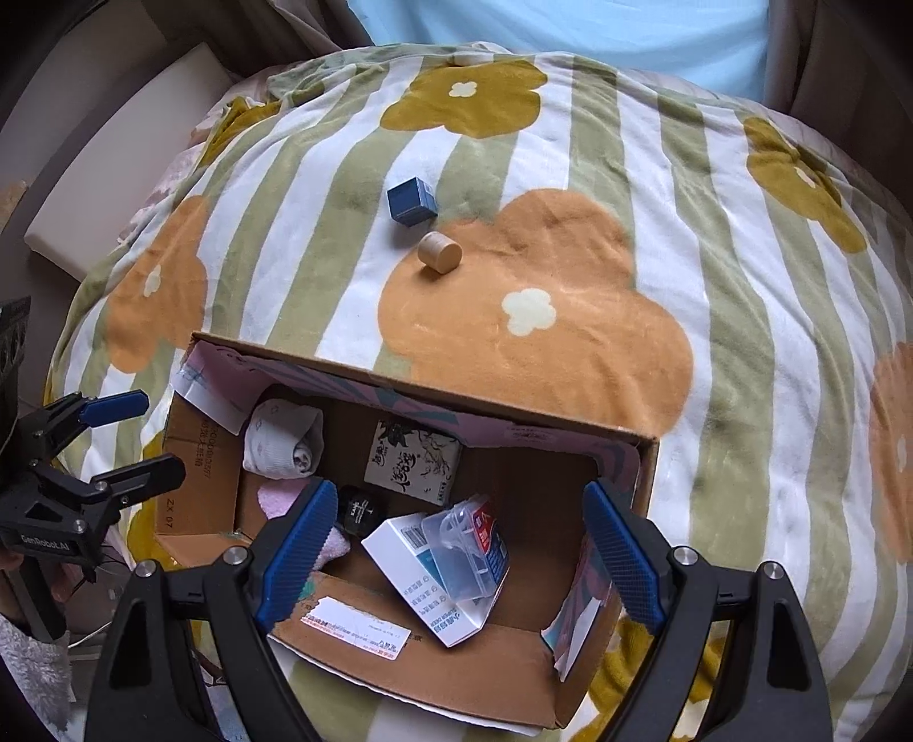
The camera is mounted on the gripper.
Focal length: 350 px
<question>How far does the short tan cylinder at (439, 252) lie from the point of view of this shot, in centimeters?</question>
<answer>28.2 cm</answer>
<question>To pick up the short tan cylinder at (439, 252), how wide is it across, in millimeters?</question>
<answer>40 mm</answer>
